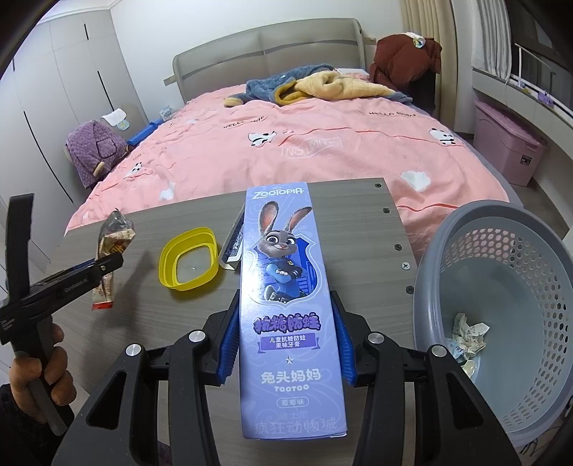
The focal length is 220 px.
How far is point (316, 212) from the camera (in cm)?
24.0
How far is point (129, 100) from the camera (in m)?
1.65
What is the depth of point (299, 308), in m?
0.10
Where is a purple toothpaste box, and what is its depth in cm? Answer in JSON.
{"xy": [289, 364], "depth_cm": 8.1}
